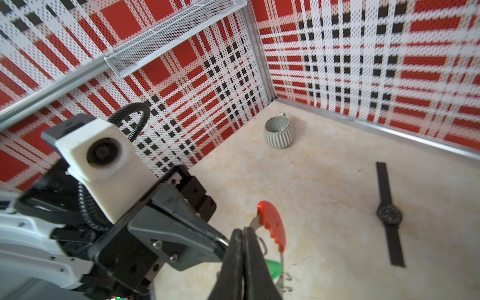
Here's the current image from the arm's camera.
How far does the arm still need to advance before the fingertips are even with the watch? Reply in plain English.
Close to 19.0 cm.
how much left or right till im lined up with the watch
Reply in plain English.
That's 30.0 cm right.
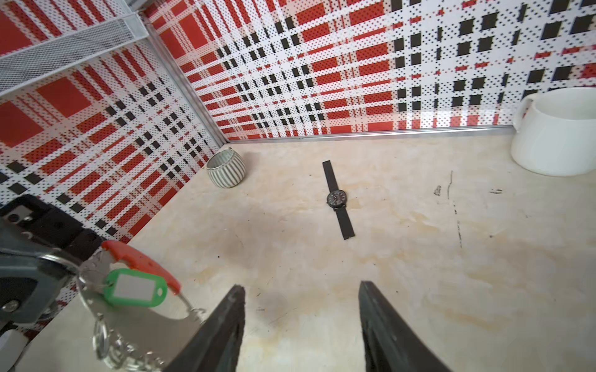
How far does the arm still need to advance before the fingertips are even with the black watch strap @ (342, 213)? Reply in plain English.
Close to 27.1 cm.
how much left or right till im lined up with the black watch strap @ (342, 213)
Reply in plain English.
That's 7.9 cm right.
